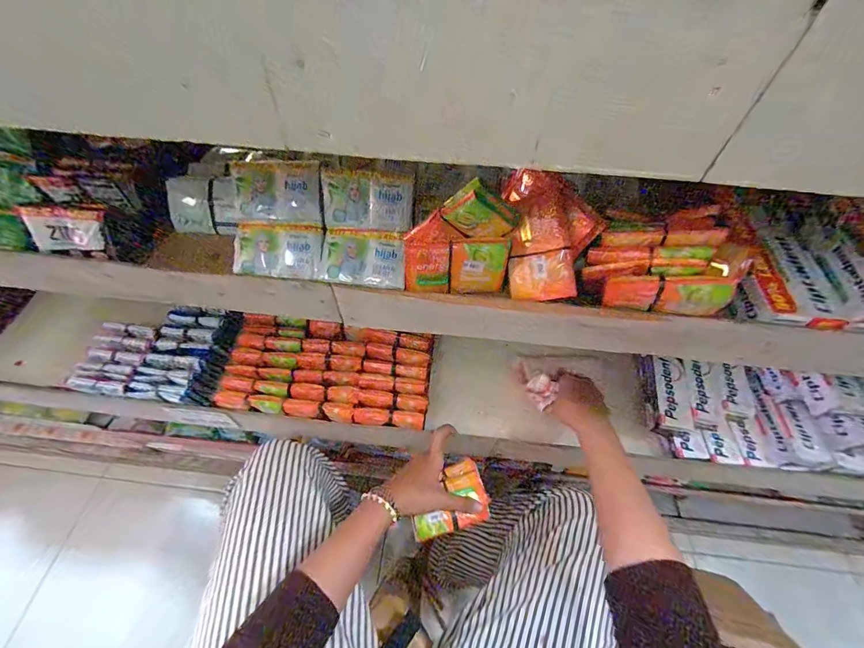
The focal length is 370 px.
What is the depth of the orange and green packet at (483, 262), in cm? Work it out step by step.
Edge pixels: (450, 262), (508, 262)
Physical size ≈ 5.7 cm
Apparent size = 508 − 450 = 58 px
Distance = focal length × physical size / apparent size = 370 × 5.7 / 58 = 36.4 cm
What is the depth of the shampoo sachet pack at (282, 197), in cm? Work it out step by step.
Edge pixels: (235, 192), (320, 192)
Physical size ≈ 8.5 cm
Apparent size = 320 − 235 = 85 px
Distance = focal length × physical size / apparent size = 370 × 8.5 / 85 = 37.0 cm
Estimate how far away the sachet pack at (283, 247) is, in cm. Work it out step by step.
Edge pixels: (234, 246), (322, 253)
Physical size ≈ 9.2 cm
Apparent size = √((322 − 234)² + (253 − 246)²) = 88 px
Distance = focal length × physical size / apparent size = 370 × 9.2 / 88 = 38.7 cm
